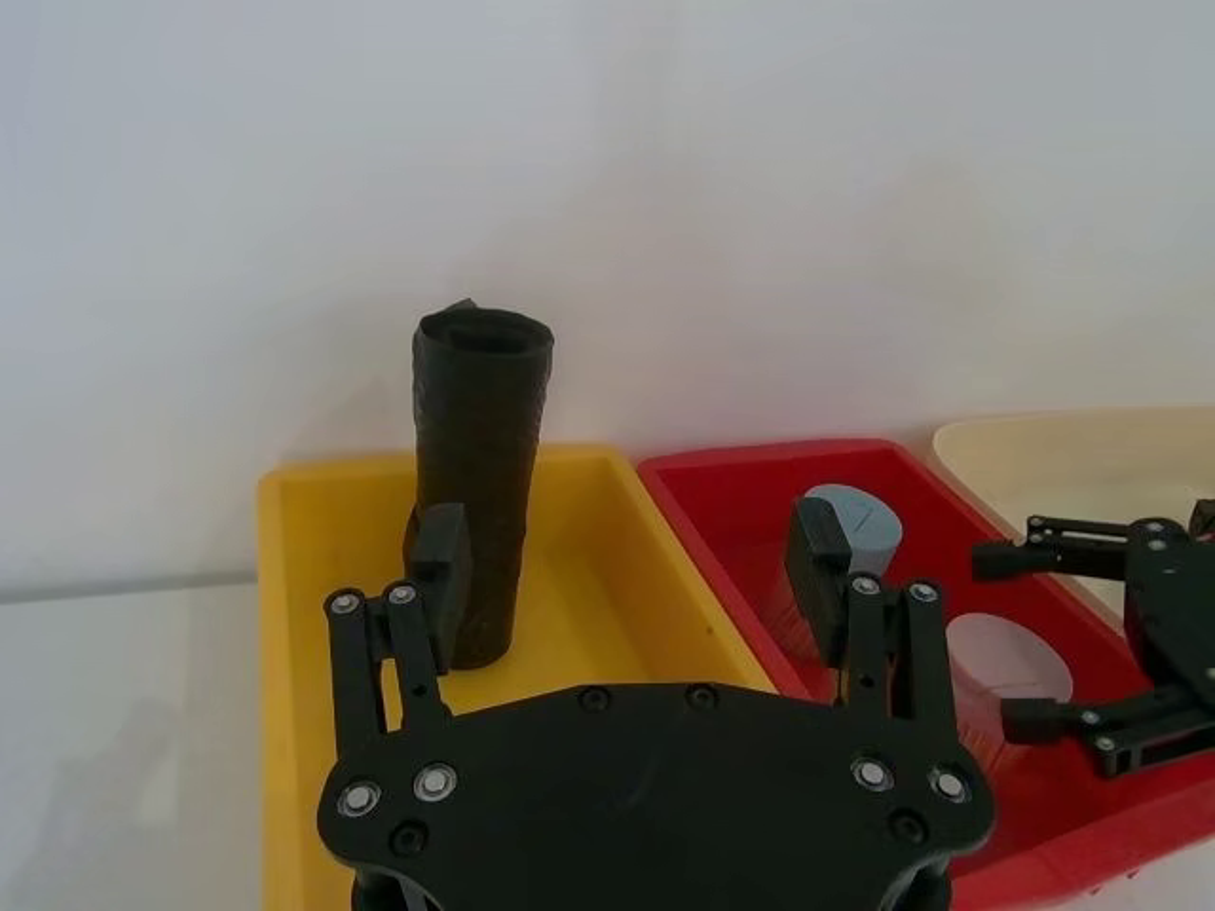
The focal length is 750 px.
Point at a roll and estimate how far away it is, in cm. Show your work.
Pixel: (481, 477)
Endpoints: (416, 481), (527, 490)
Apparent size = √((527 - 416)² + (490 - 481)²) = 111 px
True size ≈ 4.7 cm
Depth = focal length × true size / apparent size = 750 × 4.7 / 111 = 31.8 cm
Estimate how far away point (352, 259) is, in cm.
33.0
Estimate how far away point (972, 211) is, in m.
0.405
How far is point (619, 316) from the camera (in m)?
0.383
